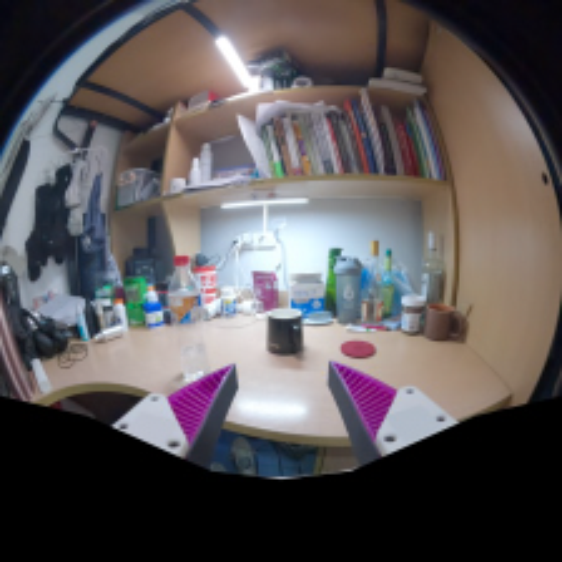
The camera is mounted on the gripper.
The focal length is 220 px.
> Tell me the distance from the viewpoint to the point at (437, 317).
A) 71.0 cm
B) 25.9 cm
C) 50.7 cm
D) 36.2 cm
C
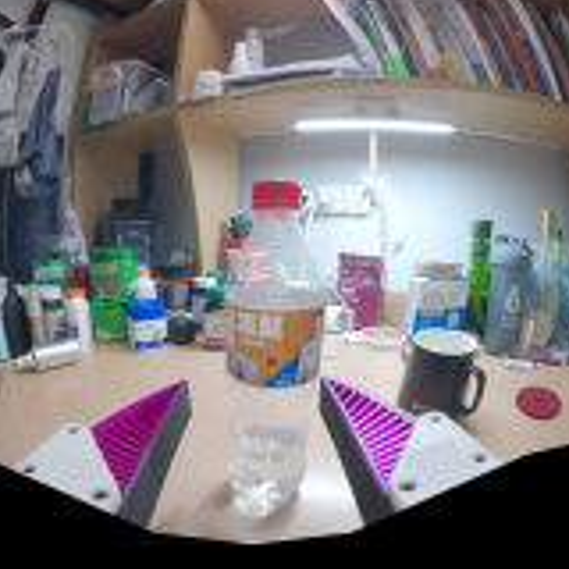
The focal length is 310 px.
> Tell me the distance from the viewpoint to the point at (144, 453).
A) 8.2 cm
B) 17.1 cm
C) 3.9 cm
A
